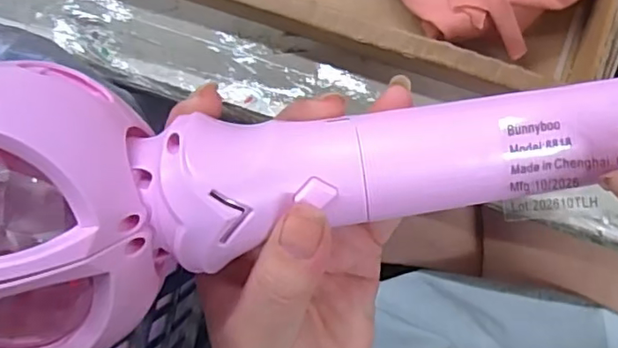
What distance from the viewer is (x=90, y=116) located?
182mm

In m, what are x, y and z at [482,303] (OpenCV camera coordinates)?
(0.124, 0.091, 0.403)

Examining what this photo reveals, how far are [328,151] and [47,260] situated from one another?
0.273 ft

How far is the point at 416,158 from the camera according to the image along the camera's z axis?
185mm

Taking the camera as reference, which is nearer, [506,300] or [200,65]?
[200,65]

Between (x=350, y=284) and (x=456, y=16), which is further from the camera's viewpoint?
(x=456, y=16)

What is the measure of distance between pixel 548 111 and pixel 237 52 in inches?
8.90

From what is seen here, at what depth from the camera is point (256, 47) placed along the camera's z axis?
0.364 metres

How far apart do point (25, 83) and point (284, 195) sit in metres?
0.083

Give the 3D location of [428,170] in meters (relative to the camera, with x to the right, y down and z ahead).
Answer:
(0.040, -0.002, 0.185)

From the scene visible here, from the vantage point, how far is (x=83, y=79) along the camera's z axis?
0.194 m

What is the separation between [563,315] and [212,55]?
0.293m

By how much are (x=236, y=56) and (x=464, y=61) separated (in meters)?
0.147

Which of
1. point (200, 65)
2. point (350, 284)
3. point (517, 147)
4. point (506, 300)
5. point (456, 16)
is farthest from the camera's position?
point (506, 300)

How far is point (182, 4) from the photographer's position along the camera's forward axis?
37.1cm

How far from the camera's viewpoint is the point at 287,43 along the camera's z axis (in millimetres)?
357

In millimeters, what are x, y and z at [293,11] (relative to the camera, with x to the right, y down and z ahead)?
(-7, -84, 298)

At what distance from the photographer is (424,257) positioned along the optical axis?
1.524 feet

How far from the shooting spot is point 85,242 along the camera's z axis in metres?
0.169

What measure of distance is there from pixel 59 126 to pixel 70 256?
1.44 inches

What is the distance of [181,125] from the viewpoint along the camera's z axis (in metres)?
0.189

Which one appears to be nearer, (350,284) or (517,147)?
(517,147)

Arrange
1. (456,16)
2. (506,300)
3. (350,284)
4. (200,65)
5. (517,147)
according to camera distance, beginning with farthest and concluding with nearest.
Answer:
(506,300)
(200,65)
(456,16)
(350,284)
(517,147)
